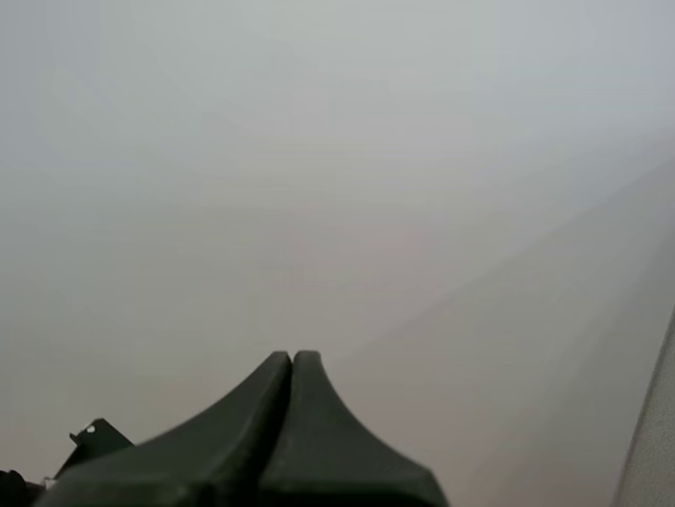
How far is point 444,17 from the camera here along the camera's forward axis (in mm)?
411

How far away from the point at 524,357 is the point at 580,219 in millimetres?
194

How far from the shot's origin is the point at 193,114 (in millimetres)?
450

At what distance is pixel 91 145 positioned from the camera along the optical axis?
18.31 inches

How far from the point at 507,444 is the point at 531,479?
0.081 meters

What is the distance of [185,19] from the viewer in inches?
16.42

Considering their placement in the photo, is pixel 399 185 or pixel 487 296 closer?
pixel 399 185

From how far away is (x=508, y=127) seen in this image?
0.445 m

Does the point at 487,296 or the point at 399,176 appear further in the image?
the point at 487,296

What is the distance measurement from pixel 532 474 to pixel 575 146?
48.4 centimetres

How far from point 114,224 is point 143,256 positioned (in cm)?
5.1

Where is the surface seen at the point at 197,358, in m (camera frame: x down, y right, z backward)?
(0.140, -0.197, -0.564)

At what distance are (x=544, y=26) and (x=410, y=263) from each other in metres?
0.286

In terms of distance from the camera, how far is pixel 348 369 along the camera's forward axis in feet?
1.838

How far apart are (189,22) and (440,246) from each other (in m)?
0.368

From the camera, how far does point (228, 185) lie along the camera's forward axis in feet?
1.564

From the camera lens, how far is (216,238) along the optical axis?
0.501m

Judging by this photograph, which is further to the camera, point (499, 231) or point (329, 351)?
point (329, 351)

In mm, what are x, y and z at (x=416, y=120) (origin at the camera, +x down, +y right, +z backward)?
(-149, 83, -446)

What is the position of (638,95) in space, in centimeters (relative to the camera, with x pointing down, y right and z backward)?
(-17.3, 31.8, -43.1)

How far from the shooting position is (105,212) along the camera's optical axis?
49.4 centimetres
